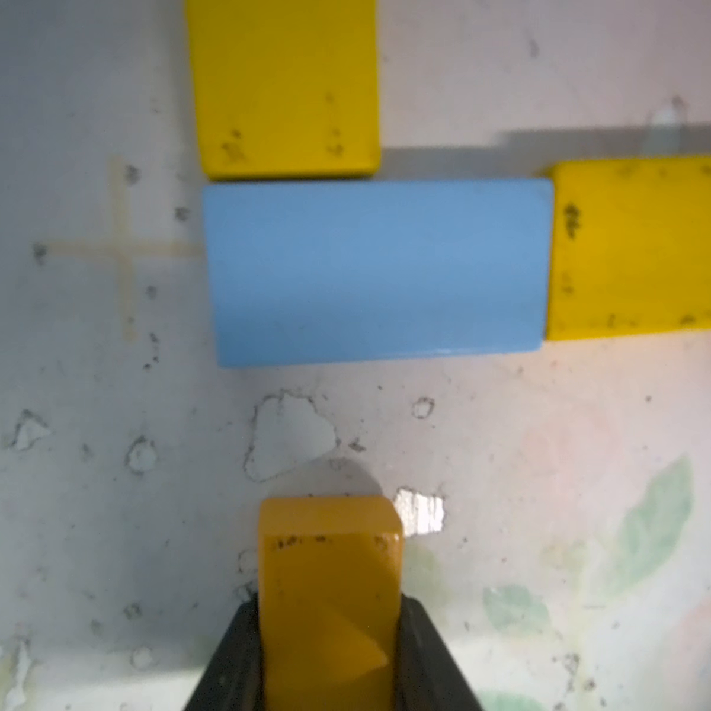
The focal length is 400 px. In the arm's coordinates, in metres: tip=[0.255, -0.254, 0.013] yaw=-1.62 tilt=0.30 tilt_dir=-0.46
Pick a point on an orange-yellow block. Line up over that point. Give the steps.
Orange-yellow block: pixel (330, 541)
Spot straight below the gripper: (329, 603)
Offset right in the picture ≈ -0.001 m
Offset up in the picture ≈ 0.025 m
Picture right, in the arm's axes = (cos(yaw), sin(yaw)) = (cos(-1.62), sin(-1.62)) = (-0.049, -0.999)
Picture up, in the arm's axes = (-sin(yaw), cos(yaw)) = (0.999, -0.049)
Move = offset right × picture right + offset up × picture up = -0.001 × (-0.049, -0.999) + 0.025 × (0.999, -0.049) = (0.025, 0.000) m
Goal = tip + move = (0.255, -0.254) + (0.025, 0.000) = (0.280, -0.254) m
Distance to move = √(0.025² + 0.000²) = 0.025 m
Lined up before moving (within 0.02 m)? 0.025 ≥ 0.02, so no
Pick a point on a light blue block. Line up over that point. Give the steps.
Light blue block: pixel (354, 270)
Spot straight below the gripper: (329, 603)
Offset right in the picture ≈ 0.003 m
Offset up in the picture ≈ 0.071 m
Picture right, in the arm's axes = (cos(yaw), sin(yaw)) = (cos(-1.62), sin(-1.62)) = (-0.049, -0.999)
Picture up, in the arm's axes = (-sin(yaw), cos(yaw)) = (0.999, -0.049)
Move = offset right × picture right + offset up × picture up = 0.003 × (-0.049, -0.999) + 0.071 × (0.999, -0.049) = (0.071, -0.006) m
Goal = tip + move = (0.255, -0.254) + (0.071, -0.006) = (0.326, -0.260) m
Distance to move = √(0.071² + (-0.006)²) = 0.071 m
Lined up before moving (within 0.02 m)? 0.071 ≥ 0.02, so no
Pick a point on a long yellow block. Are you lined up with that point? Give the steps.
Long yellow block: pixel (283, 57)
Spot straight below the gripper: (329, 603)
Offset right in the picture ≈ -0.008 m
Offset up in the picture ≈ 0.101 m
Picture right, in the arm's axes = (cos(yaw), sin(yaw)) = (cos(-1.62), sin(-1.62)) = (-0.049, -0.999)
Picture up, in the arm's axes = (-sin(yaw), cos(yaw)) = (0.999, -0.049)
Move = offset right × picture right + offset up × picture up = -0.008 × (-0.049, -0.999) + 0.101 × (0.999, -0.049) = (0.101, 0.003) m
Goal = tip + move = (0.255, -0.254) + (0.101, 0.003) = (0.356, -0.251) m
Distance to move = √(0.101² + 0.003²) = 0.101 m
Lined up (within 0.02 m)? 0.101 ≥ 0.02, so no
